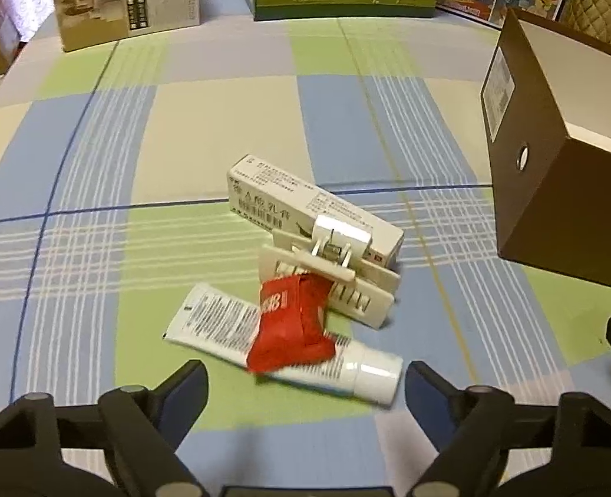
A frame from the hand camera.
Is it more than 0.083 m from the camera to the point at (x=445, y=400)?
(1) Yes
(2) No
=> 1
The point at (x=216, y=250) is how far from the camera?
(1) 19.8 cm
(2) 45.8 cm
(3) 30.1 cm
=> 3
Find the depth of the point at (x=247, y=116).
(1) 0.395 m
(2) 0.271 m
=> 1
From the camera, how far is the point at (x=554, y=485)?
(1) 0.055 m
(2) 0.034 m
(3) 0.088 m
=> 1
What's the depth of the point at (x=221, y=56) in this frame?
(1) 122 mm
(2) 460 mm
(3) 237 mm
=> 2
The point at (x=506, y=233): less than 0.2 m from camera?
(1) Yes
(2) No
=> 2
